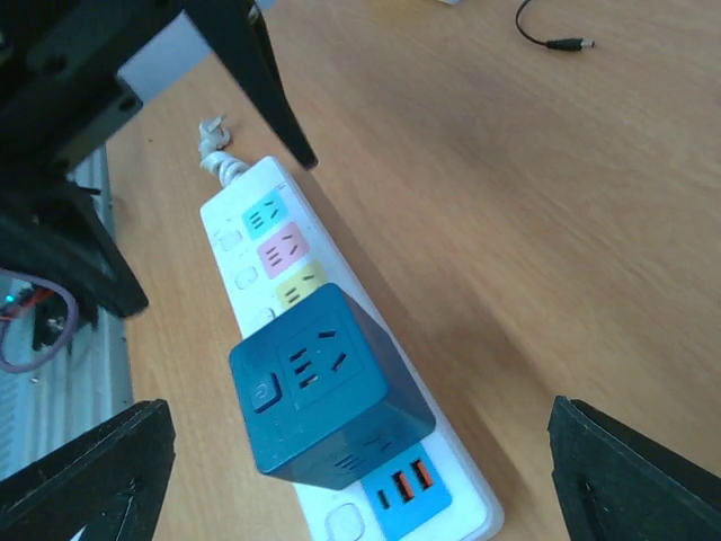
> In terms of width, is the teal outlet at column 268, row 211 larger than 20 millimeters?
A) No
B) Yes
B
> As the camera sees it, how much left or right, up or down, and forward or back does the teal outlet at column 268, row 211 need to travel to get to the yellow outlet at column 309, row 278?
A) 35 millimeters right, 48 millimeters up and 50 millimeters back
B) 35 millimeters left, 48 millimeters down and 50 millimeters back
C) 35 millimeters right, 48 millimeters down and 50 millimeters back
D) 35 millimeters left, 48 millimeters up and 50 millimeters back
C
